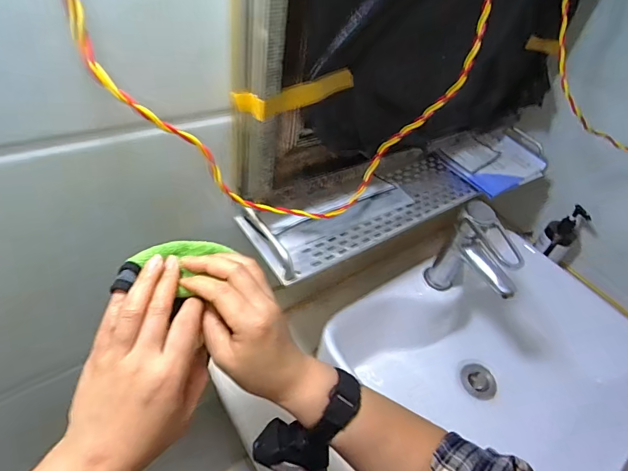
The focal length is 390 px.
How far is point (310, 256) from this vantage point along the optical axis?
0.474 metres

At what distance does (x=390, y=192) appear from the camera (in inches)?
22.02

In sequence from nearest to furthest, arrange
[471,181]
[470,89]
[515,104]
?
[470,89]
[471,181]
[515,104]

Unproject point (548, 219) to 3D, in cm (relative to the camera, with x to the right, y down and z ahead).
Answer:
(47.4, -3.2, 75.0)

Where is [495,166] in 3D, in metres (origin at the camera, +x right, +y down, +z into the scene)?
(0.323, -0.123, 0.663)

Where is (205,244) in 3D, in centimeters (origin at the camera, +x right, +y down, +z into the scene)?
(-9.6, 0.7, 35.7)

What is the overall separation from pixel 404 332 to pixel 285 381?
35.9cm

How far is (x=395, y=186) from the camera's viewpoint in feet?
1.893

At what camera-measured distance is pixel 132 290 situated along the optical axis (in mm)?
304

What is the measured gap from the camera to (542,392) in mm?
729

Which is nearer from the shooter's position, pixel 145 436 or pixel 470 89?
pixel 145 436

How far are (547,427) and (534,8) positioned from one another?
75.0 cm

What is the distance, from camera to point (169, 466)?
3.577 ft

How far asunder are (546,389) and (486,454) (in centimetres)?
51.0

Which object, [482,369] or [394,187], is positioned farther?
[482,369]

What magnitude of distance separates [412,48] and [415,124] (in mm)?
97

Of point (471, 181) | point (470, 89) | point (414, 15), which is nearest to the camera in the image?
point (414, 15)

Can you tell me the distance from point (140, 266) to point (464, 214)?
15.75 inches

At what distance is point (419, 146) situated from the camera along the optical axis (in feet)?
1.816

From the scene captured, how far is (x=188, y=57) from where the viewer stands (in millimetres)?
342

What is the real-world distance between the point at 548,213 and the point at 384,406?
1.940 ft

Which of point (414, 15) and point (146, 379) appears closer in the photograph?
point (146, 379)

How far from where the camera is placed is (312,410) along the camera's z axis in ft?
1.072
